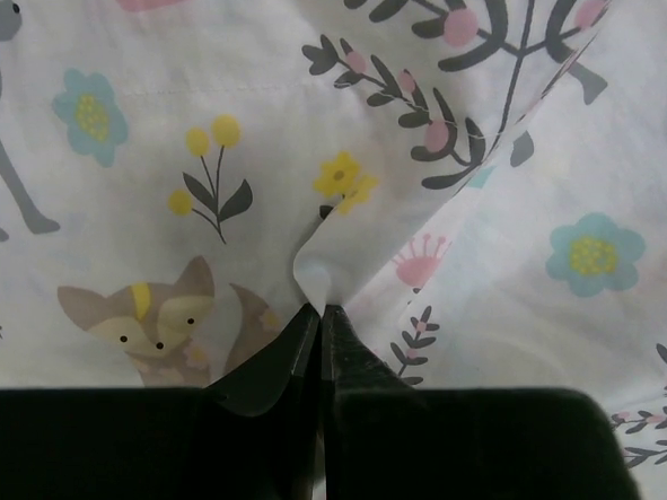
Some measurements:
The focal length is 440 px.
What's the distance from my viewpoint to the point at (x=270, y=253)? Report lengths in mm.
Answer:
I'd say 139 millimetres.
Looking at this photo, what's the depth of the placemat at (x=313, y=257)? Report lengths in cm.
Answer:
13.6 centimetres or so.
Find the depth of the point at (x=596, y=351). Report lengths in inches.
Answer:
I'd say 5.5 inches.
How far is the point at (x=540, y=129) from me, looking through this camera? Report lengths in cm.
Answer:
It's about 12.2 centimetres away.
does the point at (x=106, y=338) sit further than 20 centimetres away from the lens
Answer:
No.
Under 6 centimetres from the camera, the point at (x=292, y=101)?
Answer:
No.
